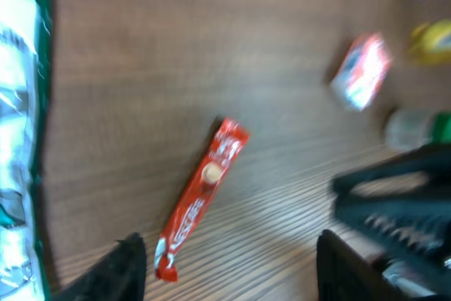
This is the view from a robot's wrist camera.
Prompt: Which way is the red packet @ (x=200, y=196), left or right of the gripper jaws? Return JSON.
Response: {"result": "left"}

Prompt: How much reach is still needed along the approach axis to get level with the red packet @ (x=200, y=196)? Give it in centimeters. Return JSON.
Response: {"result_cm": 12.7}

